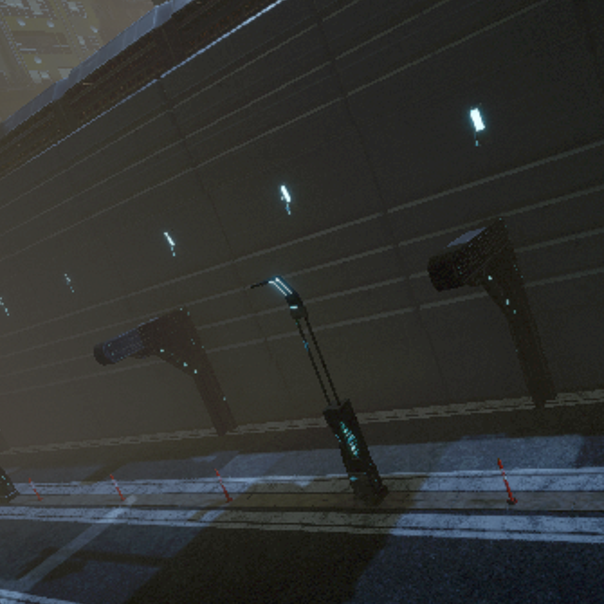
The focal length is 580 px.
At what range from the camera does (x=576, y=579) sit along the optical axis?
8405 millimetres

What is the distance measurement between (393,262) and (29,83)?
4443 cm

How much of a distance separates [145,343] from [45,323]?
9567 millimetres

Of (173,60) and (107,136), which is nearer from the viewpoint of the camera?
(173,60)

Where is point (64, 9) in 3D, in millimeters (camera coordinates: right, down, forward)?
(-20251, -25324, 53874)

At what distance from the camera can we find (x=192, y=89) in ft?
59.1

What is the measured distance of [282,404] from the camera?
20.7 m

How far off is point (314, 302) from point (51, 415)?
728 inches

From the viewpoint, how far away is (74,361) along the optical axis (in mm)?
26899

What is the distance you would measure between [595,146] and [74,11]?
54.9 m

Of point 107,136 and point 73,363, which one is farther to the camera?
point 73,363

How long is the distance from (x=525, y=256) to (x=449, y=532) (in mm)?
6856

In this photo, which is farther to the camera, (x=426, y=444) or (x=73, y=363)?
(x=73, y=363)

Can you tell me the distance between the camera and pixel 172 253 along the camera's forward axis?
21259 mm

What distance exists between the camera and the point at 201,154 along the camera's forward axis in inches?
733

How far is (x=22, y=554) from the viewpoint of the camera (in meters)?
18.3

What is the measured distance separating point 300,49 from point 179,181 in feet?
20.6

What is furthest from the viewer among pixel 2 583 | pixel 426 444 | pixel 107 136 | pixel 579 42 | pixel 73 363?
pixel 73 363

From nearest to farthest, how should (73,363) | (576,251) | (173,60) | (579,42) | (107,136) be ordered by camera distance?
(579,42) → (576,251) → (173,60) → (107,136) → (73,363)

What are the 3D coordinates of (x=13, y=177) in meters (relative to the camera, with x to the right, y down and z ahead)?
(-11.21, -4.88, 24.62)

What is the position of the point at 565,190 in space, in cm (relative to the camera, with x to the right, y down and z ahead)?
(611, -258, 1274)

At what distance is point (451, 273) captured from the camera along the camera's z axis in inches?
436

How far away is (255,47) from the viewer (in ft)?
53.2
